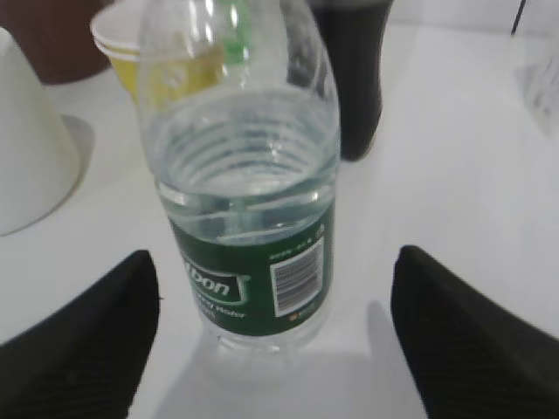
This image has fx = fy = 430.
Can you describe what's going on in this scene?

A clear plastic bottle with a green label stands on a white surface, with two dark gripper fingers in the foreground on either side of it. Behind and beside it are a white object at the left, something yellow with a pale rim, and a tall black object. Part of another clear item shows at the right edge.

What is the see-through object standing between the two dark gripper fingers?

A clear plastic water bottle

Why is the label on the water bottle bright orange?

It isn't orange; the label is green.

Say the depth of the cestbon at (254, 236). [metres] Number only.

0.121

